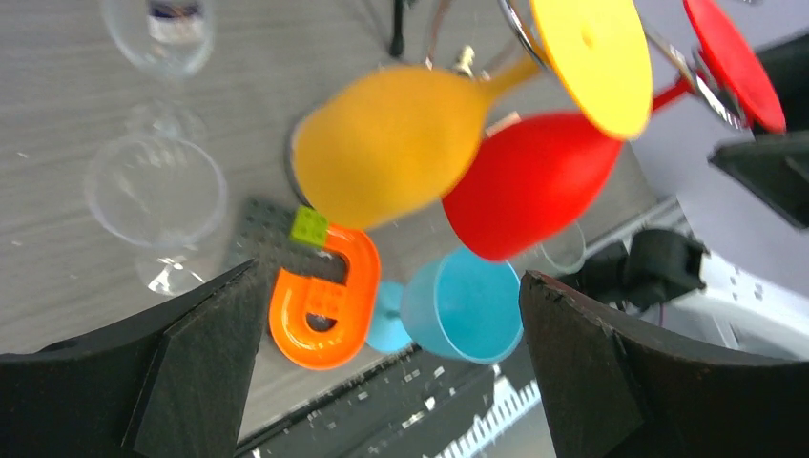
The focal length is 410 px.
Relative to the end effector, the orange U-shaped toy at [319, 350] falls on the left.
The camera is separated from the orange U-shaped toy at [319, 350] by 37.5 centimeters.
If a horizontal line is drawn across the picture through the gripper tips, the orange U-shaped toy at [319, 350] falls below it.
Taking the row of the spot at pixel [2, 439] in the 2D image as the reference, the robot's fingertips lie above it.
